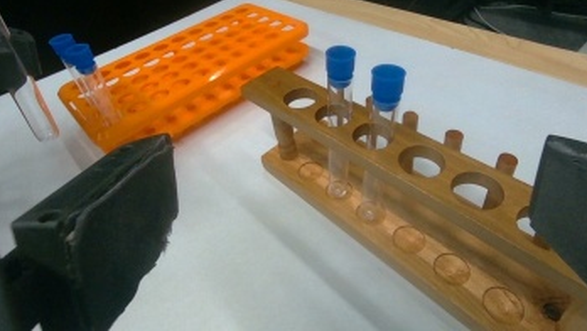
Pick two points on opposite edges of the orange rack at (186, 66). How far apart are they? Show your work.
Actual size ≈ 23.8 cm
Edges: (82, 127), (307, 27)
Size in pixels = sqrt((307 - 82)^2 + (127 - 27)^2) = 246 px
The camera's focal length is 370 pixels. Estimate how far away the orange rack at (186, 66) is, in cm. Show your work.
Depth = focal length * actual size / size in pixels = 370 * 23.8 / 246 = 35.8 cm
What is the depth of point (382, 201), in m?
0.235
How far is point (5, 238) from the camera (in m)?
0.288
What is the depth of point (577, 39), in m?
1.567
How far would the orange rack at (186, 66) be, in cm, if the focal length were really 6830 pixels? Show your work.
Depth = focal length * actual size / size in pixels = 6830 * 23.8 / 246 = 660.8 cm
